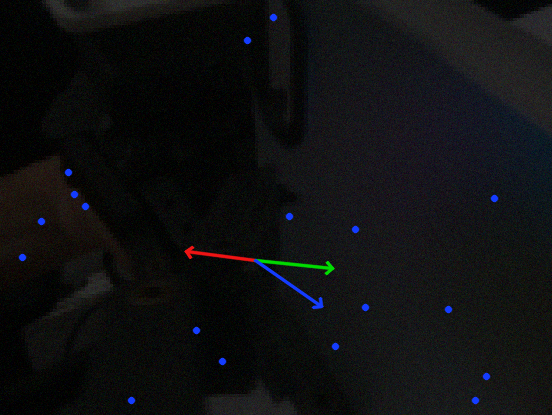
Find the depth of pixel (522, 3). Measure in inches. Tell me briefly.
Depth: 51.0 in.
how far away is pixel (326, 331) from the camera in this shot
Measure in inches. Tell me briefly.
5.4 in from the camera.
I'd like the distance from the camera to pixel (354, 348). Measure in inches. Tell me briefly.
It's 5.0 in away.
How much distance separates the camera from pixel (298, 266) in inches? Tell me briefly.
Pixel (298, 266) sits about 5.5 in away.
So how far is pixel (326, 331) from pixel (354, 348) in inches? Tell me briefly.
It's about 0.5 in.
